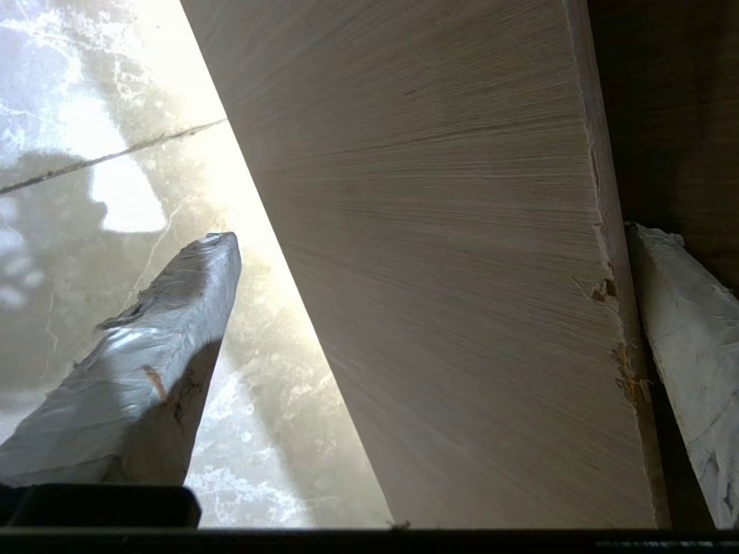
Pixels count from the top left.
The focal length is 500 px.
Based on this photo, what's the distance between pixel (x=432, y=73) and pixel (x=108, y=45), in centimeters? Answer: 46.3
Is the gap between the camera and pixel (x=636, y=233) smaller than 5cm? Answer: no
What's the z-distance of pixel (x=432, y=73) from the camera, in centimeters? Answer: 12.9
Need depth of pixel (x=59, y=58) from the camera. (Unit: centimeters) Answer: 45.8
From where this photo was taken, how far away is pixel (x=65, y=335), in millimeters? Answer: 487
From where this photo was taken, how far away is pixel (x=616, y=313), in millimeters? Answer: 104
